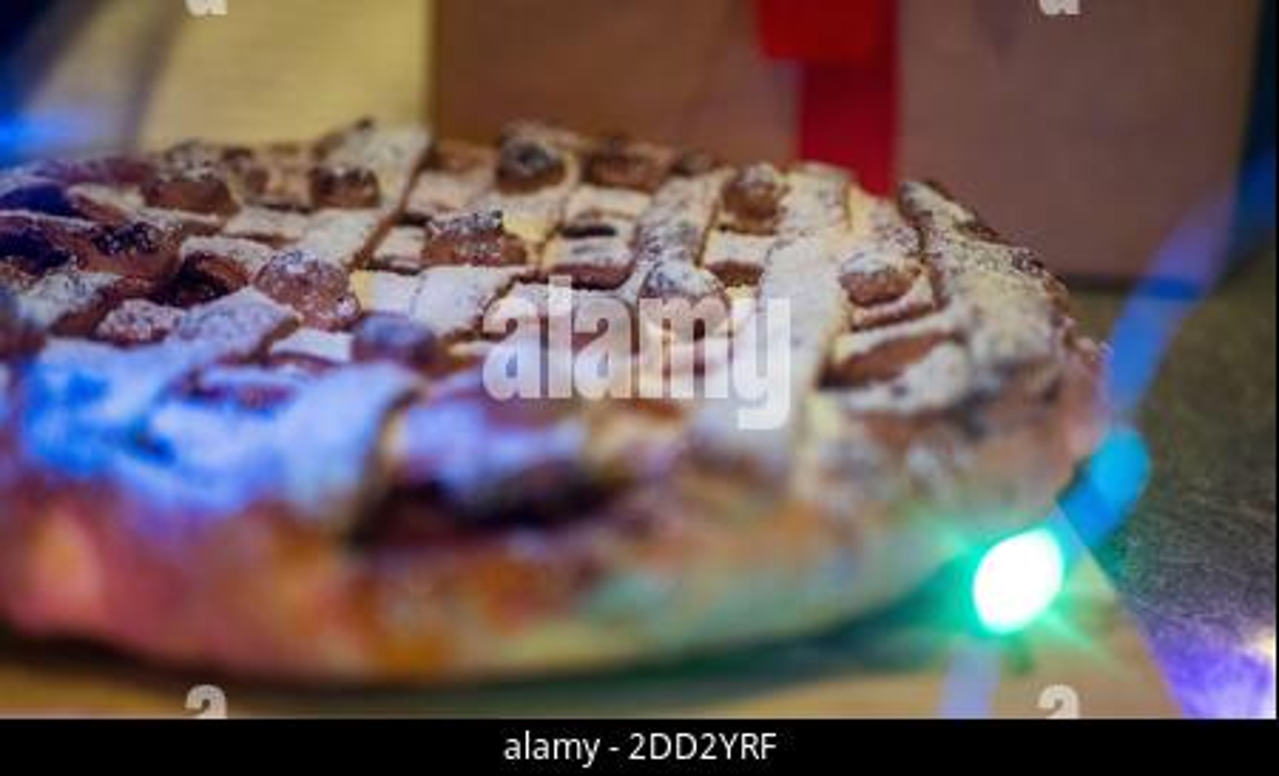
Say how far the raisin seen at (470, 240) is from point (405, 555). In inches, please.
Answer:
5.5
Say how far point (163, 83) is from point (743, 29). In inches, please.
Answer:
5.8
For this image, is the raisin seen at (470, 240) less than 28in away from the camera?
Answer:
Yes
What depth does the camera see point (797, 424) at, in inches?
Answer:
17.1
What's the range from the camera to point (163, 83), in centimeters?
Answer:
61.9
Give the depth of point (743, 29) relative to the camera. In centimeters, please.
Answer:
57.8
